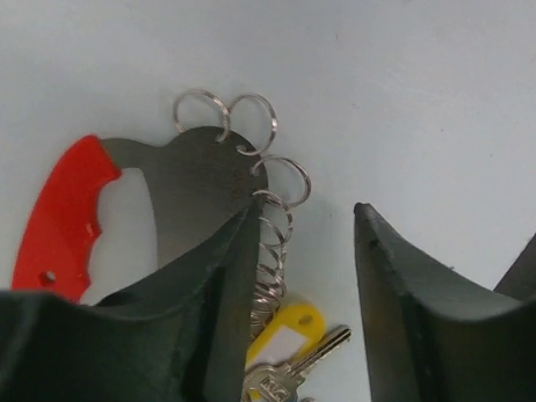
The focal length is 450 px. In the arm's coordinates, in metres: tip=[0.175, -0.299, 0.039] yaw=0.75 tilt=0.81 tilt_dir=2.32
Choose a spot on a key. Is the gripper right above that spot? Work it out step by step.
Key: pixel (276, 384)
Going straight down, the gripper lands at: (306, 201)
Gap right in the picture ≈ -0.014 m
Gap up in the picture ≈ -0.076 m
Picture right, in the arm's axes = (cos(yaw), sin(yaw)) = (cos(0.75), sin(0.75)) = (0.732, 0.682)
Picture up, in the arm's axes = (-sin(yaw), cos(yaw)) = (-0.682, 0.732)
Move = gap right × picture right + gap up × picture up = -0.014 × (0.732, 0.682) + (-0.076) × (-0.682, 0.732) = (0.042, -0.065) m
Target = tip + move = (0.175, -0.299) + (0.042, -0.065) = (0.217, -0.364) m
Distance to move = √(0.042² + (-0.065)²) = 0.077 m
Lined up (within 0.02 m)? 0.077 ≥ 0.02, so no
